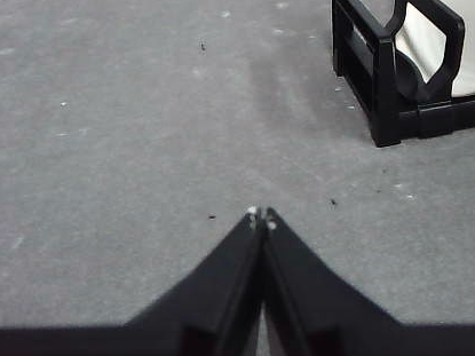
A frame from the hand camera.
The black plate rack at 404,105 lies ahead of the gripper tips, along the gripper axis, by 21.5 centimeters.
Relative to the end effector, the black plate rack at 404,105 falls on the right.
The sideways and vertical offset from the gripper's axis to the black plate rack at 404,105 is 9.6 centimeters right and 4.1 centimeters down.
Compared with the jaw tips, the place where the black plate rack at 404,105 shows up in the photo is higher.
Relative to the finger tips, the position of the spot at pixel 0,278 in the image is lower.
